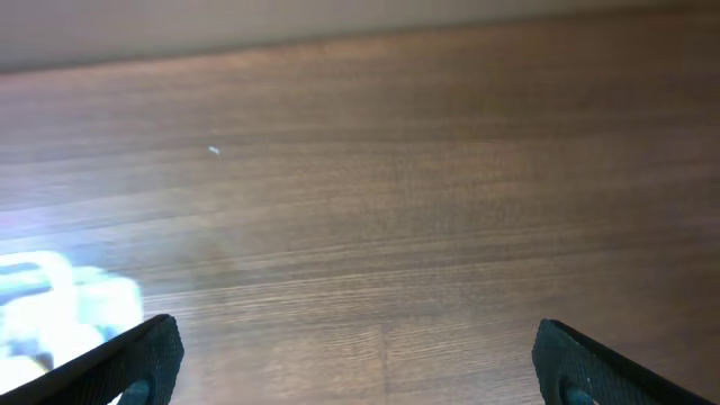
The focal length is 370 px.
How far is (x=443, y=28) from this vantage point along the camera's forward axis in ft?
1.303

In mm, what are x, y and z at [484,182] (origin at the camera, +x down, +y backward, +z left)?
(-18, -354, -124)

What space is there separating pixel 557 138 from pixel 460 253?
0.161 metres

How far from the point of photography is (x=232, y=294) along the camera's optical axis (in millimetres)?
313

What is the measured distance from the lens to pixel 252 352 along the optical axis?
302 mm

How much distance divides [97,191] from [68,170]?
3.6 centimetres

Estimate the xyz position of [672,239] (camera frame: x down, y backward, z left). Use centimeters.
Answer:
(3.7, -35.0, -30.6)

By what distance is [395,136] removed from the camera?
36.0 cm

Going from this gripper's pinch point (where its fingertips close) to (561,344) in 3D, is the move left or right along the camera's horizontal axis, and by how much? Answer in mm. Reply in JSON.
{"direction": "right", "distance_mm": 47}

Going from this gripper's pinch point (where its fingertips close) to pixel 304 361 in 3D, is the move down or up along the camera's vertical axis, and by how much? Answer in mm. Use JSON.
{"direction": "down", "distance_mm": 99}

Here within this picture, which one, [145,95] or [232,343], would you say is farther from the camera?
[145,95]

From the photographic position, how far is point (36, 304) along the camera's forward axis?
0.302 meters

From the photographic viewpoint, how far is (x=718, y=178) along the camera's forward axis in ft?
1.214

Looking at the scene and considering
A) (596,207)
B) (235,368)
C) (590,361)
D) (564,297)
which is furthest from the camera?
(596,207)

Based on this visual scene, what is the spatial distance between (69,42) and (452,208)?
391 millimetres

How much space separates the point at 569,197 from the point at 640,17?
0.819 ft

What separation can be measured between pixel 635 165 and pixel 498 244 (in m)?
0.172

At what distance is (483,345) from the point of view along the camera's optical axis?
0.315 meters

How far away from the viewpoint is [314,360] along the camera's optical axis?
30.4 cm

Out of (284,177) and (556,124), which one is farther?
(556,124)

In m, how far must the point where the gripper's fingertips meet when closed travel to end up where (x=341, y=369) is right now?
0.234

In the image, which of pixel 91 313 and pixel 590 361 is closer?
pixel 590 361

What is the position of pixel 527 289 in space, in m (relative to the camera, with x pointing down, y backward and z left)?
(0.080, -0.329, -0.154)

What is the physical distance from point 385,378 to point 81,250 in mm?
284

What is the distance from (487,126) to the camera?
370 mm

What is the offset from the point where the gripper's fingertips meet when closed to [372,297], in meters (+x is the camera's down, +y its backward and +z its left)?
(0.050, -0.225, -0.014)

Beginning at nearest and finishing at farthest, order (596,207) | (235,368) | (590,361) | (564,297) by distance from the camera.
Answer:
(590,361), (235,368), (564,297), (596,207)
